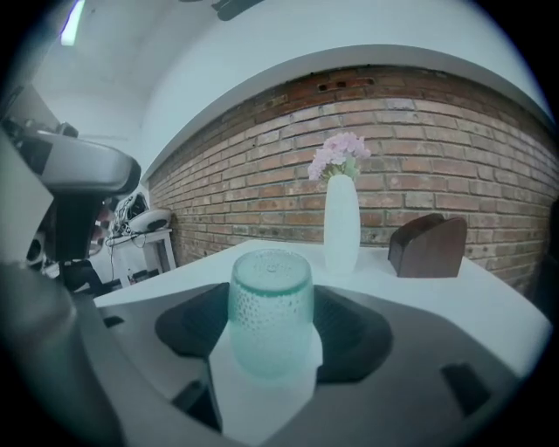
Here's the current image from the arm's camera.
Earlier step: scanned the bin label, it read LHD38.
- Estimate depth: pixel [266, 319]. In inches, please. Digits only.
= 2.9
- What's the distance to the dimpled cup @ [271, 306] from the camera position, in inches? Digits only.
= 2.9
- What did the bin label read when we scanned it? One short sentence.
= The bin label read LHD38.
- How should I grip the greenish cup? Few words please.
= Gently by the sides, keep it upright.
- the depth at pixel [254, 163], in inches? Digits only.
= 21.9
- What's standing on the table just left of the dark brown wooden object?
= It's a white vase with pink flowers in it.
- Are the camera and pixel [284, 205] more than 30 inches apart? (Y/N)
= N
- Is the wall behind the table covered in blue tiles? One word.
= No
